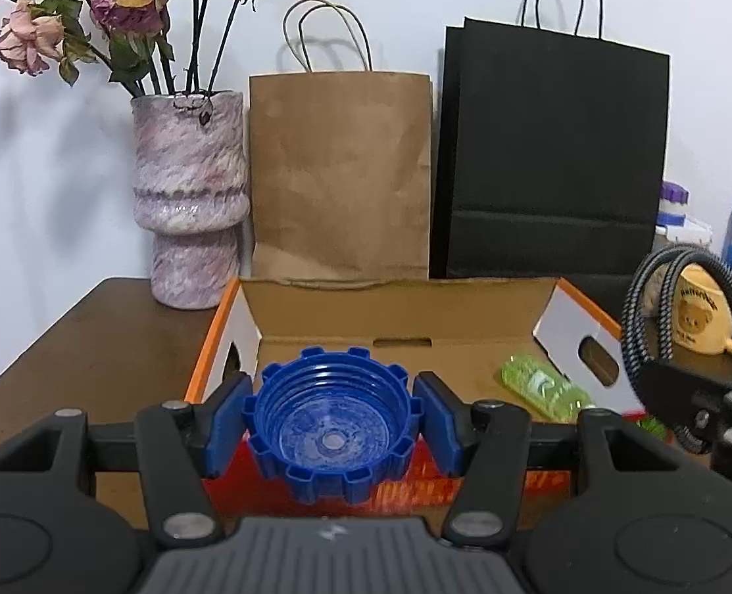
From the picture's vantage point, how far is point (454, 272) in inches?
20.59

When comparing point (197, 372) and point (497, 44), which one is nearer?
point (197, 372)

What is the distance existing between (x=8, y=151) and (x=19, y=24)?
13.45 inches

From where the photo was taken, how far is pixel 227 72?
538 mm

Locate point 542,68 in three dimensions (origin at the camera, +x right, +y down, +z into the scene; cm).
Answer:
(18.7, -23.2, 44.6)

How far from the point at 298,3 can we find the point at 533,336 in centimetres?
46.6

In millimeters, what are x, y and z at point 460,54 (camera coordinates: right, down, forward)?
(98, -242, 445)

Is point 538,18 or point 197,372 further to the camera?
point 538,18

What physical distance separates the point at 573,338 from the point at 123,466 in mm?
429

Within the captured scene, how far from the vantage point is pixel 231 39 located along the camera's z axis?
0.522 m

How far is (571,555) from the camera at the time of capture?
0.053 metres

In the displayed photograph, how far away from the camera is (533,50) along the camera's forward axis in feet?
1.442

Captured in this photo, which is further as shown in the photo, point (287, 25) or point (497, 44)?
point (287, 25)

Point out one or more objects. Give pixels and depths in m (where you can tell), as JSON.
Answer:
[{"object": "brown paper bag", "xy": [341, 172], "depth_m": 0.527}, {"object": "black paper bag", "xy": [552, 159], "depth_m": 0.479}, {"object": "blue ridged plastic cap", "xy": [335, 432], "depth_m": 0.144}, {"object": "cable", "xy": [667, 323]}, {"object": "open orange-and-white cardboard box", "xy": [397, 323], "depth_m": 0.487}]

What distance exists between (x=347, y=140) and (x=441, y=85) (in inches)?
5.63

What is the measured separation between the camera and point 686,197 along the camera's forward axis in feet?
1.656

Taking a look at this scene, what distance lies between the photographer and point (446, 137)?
52.0 cm

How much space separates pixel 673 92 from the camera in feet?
1.802
